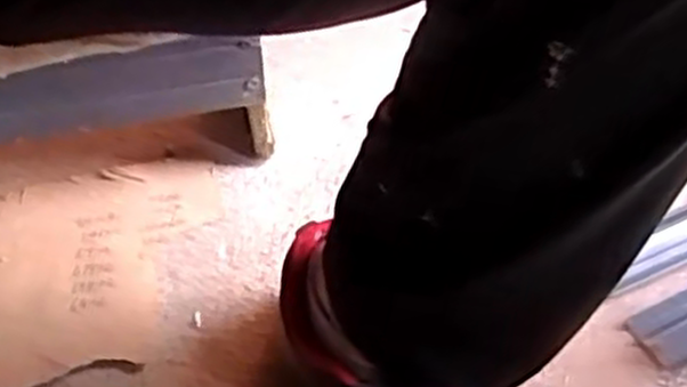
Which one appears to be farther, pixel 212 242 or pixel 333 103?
pixel 333 103

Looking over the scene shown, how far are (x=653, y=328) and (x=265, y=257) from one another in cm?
27.6

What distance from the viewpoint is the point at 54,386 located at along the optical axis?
586mm

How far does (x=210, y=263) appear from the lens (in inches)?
25.83

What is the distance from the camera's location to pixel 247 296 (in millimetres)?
634

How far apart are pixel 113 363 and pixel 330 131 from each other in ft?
0.86

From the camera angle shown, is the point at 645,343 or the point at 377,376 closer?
the point at 377,376

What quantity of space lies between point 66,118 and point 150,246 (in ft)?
0.35

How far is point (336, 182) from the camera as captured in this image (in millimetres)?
705

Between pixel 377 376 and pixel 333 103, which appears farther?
pixel 333 103

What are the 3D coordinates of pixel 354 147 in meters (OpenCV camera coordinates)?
(0.009, -0.036, 0.728)

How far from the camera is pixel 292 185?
2.328ft

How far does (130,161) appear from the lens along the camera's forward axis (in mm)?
731

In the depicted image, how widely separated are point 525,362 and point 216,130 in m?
0.38

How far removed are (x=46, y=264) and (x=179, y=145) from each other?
15.2 cm

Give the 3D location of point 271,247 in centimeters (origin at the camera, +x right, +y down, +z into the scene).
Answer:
(-5.3, 3.9, 66.5)

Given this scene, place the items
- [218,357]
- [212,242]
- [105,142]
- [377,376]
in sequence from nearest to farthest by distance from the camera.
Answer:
1. [377,376]
2. [218,357]
3. [212,242]
4. [105,142]

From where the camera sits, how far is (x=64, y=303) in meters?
0.63

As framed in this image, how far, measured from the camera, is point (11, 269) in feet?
2.14

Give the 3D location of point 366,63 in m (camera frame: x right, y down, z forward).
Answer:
(0.020, -0.111, 0.780)

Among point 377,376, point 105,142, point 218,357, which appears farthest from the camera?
point 105,142

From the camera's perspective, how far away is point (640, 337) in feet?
1.98

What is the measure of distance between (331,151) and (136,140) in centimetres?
15.8
